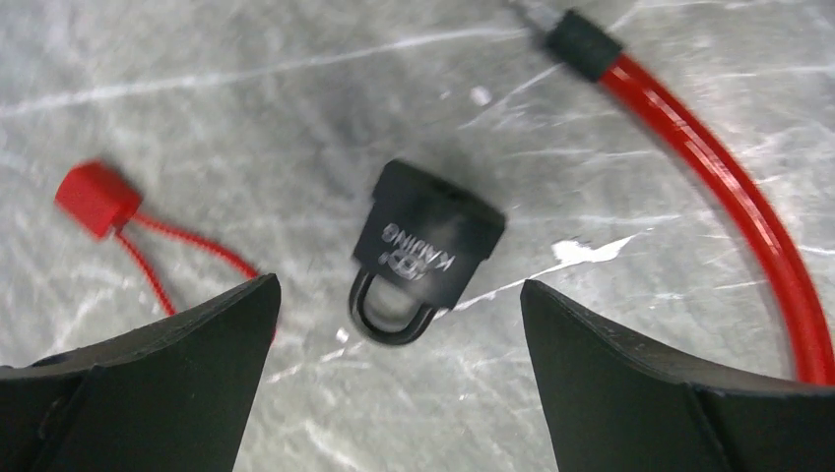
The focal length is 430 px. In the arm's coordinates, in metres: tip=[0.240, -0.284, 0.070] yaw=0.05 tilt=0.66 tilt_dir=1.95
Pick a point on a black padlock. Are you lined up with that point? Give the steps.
Black padlock: pixel (425, 244)
Going straight down, the gripper lands at: (421, 259)
Gap right in the picture ≈ 0.002 m
Gap up in the picture ≈ 0.007 m
Picture right, in the arm's axes = (cos(yaw), sin(yaw)) = (cos(0.05), sin(0.05)) = (0.999, 0.050)
Picture up, in the arm's axes = (-sin(yaw), cos(yaw)) = (-0.050, 0.999)
Move = gap right × picture right + gap up × picture up = 0.002 × (0.999, 0.050) + 0.007 × (-0.050, 0.999) = (0.002, 0.007) m
New position = tip + move = (0.240, -0.284) + (0.002, 0.007) = (0.242, -0.277) m
Length of the move = √(0.002² + 0.007²) = 0.007 m
Lined up (within 0.02 m)? 0.007 < 0.02, so yes
